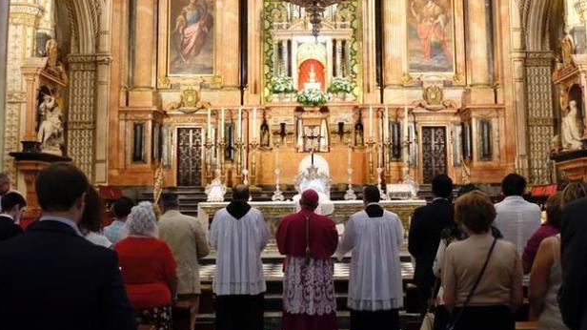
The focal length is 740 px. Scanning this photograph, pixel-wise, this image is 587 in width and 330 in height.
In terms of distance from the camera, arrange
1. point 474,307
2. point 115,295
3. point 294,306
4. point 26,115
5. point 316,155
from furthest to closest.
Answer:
point 316,155 → point 26,115 → point 294,306 → point 474,307 → point 115,295

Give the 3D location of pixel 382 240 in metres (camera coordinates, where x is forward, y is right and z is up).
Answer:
(7.48, 0.91, -0.77)

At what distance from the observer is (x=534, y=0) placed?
18.8 metres

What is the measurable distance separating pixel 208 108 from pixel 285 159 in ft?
8.52

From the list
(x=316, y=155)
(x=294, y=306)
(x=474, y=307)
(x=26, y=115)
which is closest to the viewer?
(x=474, y=307)

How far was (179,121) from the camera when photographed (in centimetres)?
2064

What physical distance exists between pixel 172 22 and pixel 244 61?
92.1 inches

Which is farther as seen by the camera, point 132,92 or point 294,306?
point 132,92

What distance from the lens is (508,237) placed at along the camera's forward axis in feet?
20.0

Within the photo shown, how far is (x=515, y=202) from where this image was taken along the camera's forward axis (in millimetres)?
6122

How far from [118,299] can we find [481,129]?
18237 millimetres

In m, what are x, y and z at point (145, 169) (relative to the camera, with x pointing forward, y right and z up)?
(20.14, -4.04, -0.11)

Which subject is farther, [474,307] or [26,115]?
[26,115]

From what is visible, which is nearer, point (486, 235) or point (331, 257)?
point (486, 235)

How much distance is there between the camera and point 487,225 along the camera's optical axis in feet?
13.8

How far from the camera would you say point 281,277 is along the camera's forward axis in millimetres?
10308

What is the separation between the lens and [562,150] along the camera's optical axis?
53.2 ft

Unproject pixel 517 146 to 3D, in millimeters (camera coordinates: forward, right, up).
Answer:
(19338, 5943, 491)

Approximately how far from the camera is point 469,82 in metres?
20.5

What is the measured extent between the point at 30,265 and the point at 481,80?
61.6ft

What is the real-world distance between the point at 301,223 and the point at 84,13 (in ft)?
45.7

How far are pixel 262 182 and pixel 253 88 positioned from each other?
2.71m

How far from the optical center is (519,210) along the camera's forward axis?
6.05 m
